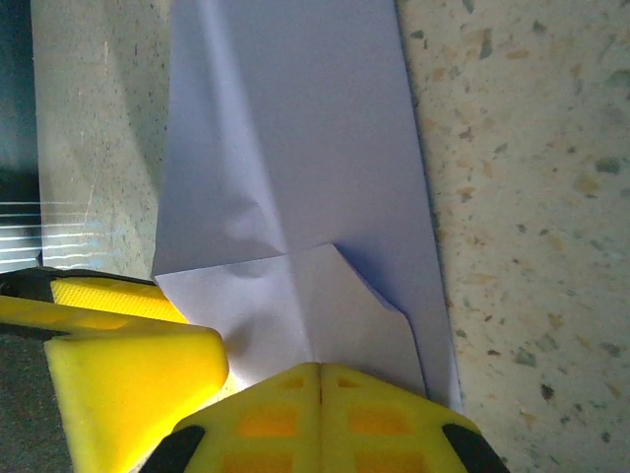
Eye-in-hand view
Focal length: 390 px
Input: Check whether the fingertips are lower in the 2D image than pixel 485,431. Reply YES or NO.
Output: NO.
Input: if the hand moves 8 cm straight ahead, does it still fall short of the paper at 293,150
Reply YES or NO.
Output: NO
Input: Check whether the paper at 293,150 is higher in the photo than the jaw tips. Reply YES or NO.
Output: YES.
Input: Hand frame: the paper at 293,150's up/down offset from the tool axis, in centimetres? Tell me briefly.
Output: Around 4.8 cm up, I think.
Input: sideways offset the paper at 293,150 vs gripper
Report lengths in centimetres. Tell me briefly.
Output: 0.8 cm to the left, roughly.
